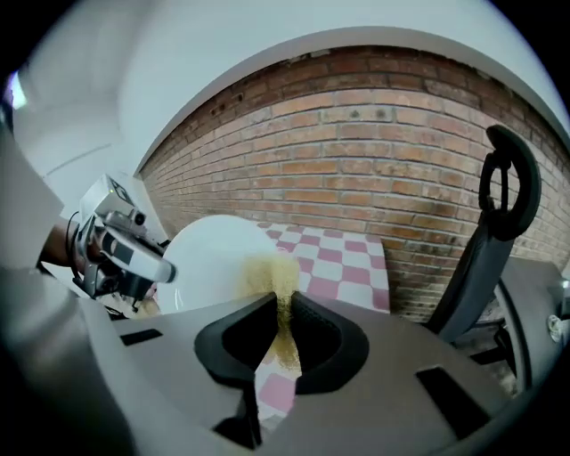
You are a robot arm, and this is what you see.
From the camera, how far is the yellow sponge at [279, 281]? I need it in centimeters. 11
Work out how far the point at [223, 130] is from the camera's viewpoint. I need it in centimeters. 56
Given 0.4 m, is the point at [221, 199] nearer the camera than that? No.
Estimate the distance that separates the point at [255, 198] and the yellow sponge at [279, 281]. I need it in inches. 25
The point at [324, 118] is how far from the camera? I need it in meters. 0.38
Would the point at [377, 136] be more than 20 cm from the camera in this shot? Yes.
